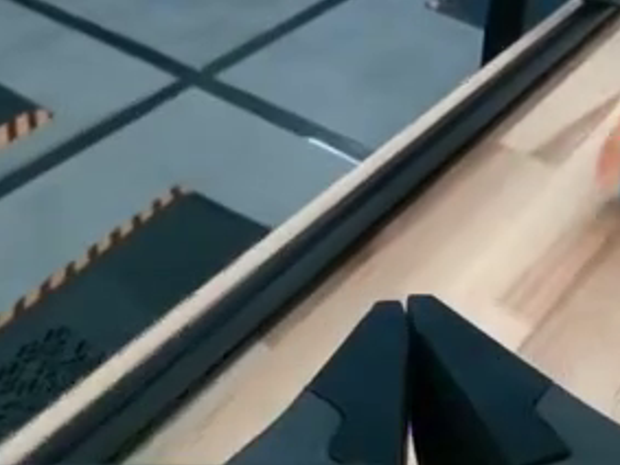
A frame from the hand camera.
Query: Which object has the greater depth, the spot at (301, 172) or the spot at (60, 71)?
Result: spot at (60, 71)
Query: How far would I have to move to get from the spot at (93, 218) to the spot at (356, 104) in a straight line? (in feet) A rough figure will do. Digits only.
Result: 3
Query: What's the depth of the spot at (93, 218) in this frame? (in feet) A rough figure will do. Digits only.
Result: 6
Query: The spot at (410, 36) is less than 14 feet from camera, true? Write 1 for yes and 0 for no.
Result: 1
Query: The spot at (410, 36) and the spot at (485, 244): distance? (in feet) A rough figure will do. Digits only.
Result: 7
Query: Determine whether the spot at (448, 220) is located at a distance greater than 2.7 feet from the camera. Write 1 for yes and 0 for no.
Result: 0
